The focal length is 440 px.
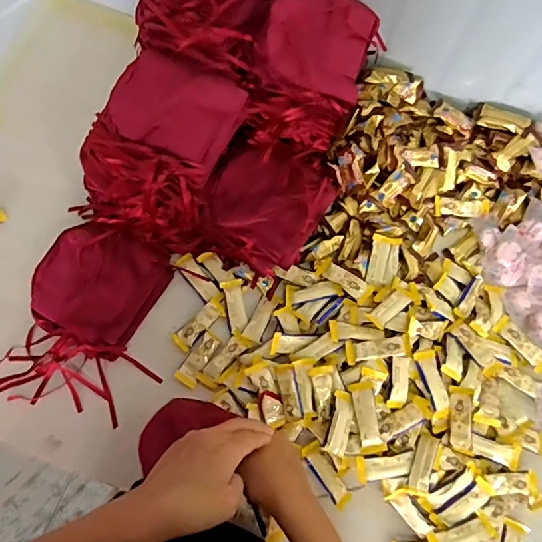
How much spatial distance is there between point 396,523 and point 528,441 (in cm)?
21.2

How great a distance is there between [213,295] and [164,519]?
13.30 inches

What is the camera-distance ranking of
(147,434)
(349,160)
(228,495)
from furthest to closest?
(349,160) → (147,434) → (228,495)

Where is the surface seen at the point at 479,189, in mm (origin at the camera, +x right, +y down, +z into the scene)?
(326, -127, 695)

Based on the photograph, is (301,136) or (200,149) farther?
(301,136)

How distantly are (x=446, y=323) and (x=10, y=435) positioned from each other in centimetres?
59.8

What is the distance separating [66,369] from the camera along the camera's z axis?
585 mm

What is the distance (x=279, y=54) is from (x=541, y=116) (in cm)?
40.6

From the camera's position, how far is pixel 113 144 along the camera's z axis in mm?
550

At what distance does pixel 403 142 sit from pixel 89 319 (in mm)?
526

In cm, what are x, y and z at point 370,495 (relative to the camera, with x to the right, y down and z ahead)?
(12.8, 28.9, 57.1)

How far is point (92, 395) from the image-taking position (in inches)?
23.07

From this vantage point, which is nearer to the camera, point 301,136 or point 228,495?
point 228,495

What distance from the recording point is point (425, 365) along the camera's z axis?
1.930 ft

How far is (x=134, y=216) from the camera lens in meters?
0.608

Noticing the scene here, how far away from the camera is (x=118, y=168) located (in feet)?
1.845

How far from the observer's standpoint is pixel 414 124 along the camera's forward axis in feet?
2.317

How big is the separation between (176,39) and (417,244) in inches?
16.92

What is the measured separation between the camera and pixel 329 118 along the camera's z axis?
625mm

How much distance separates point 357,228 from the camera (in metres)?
0.652

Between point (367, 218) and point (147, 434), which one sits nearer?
point (147, 434)

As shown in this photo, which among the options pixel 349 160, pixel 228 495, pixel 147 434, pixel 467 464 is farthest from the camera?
pixel 349 160

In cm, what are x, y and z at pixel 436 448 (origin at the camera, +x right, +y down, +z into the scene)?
(20.7, 22.2, 55.6)
